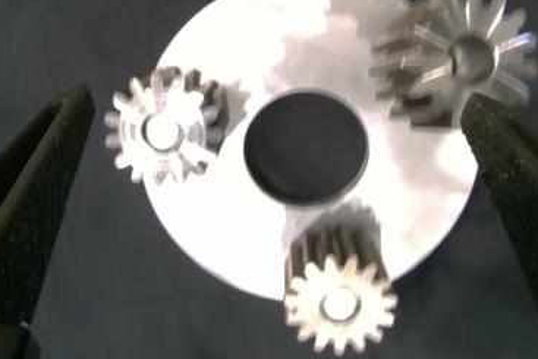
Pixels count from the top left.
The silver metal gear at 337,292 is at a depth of 178 mm.
